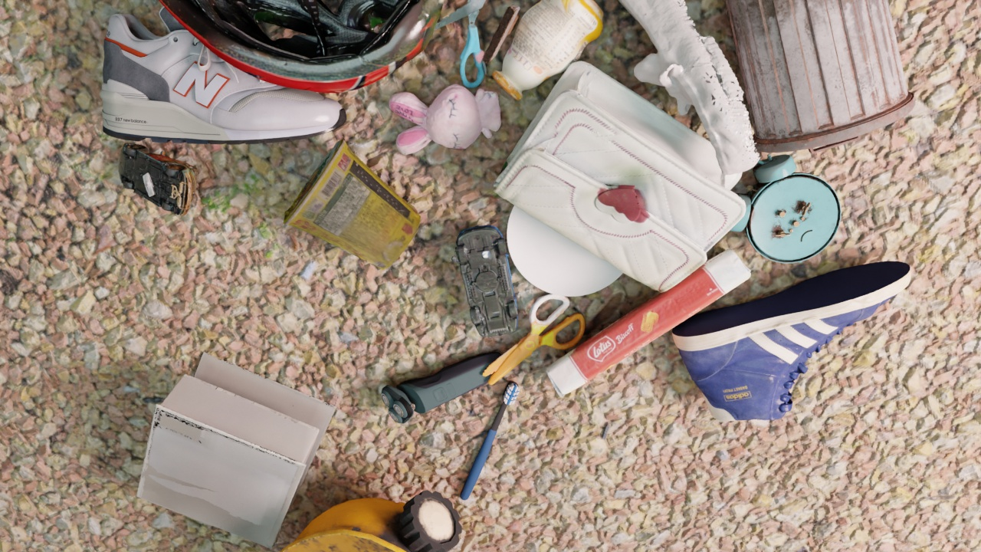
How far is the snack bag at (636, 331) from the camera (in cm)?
72.2
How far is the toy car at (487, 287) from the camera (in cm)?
73.0
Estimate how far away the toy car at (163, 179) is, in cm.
70.9
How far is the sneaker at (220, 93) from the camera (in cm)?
65.0
